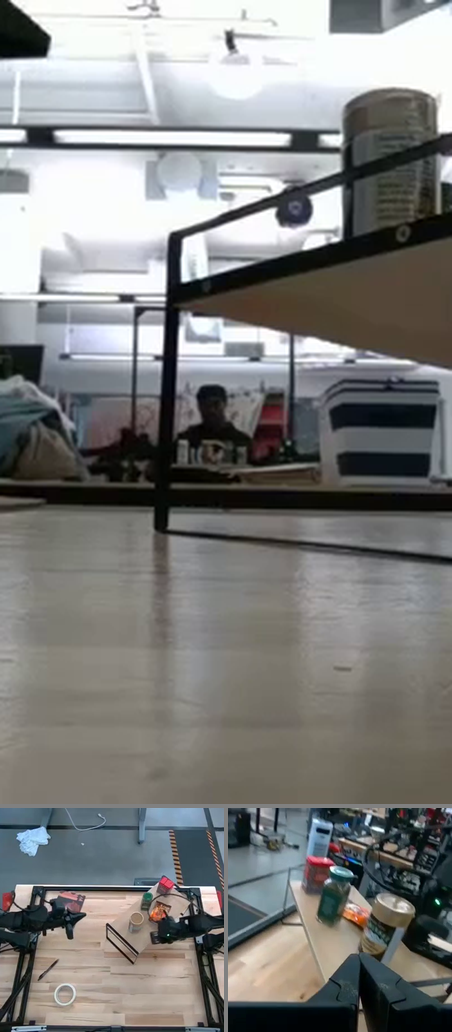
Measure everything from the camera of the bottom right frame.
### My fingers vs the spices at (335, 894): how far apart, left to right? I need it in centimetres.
Estimate: 1.9cm left.

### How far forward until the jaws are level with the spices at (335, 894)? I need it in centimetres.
That'd be 28.4cm.

